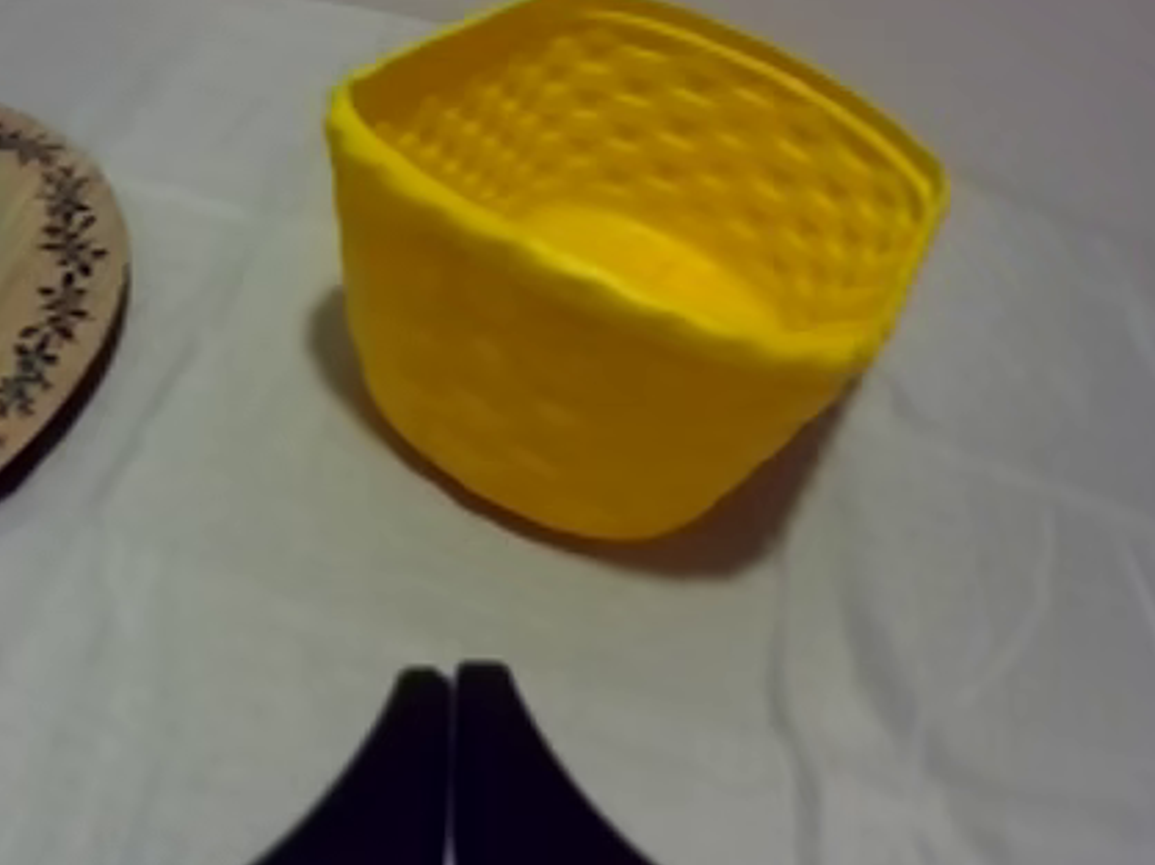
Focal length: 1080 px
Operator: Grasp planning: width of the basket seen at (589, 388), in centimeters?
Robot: Around 16.1 cm
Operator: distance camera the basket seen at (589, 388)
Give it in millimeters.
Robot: Around 287 mm
